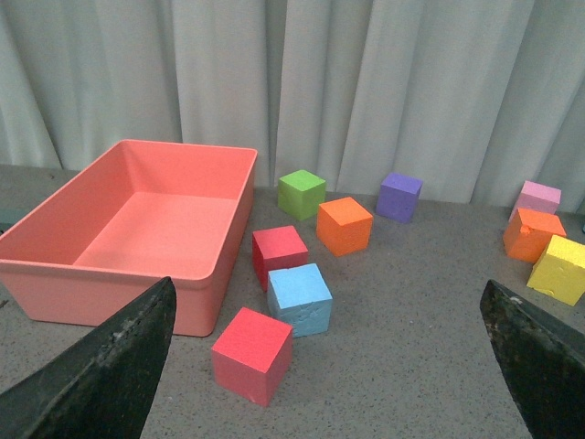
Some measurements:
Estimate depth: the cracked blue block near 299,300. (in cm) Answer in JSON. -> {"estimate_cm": 40.0}
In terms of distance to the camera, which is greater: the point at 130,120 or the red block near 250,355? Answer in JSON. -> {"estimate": "point at 130,120"}
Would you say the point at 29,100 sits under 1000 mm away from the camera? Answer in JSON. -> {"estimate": true}
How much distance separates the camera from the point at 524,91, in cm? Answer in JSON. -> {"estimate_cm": 61.0}
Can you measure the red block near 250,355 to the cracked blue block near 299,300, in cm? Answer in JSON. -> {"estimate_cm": 8.7}
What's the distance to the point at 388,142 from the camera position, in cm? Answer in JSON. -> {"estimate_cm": 64.8}
